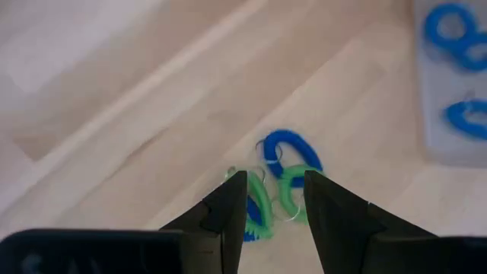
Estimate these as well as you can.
Per the wrist feed, pointing the jaws at the blue keychain at [457, 46] needs a move up.
To center on the blue keychain at [457, 46], the arm must translate right.
The along-axis distance from the fingertips to the blue keychain at [457, 46] works out to 0.175 m.
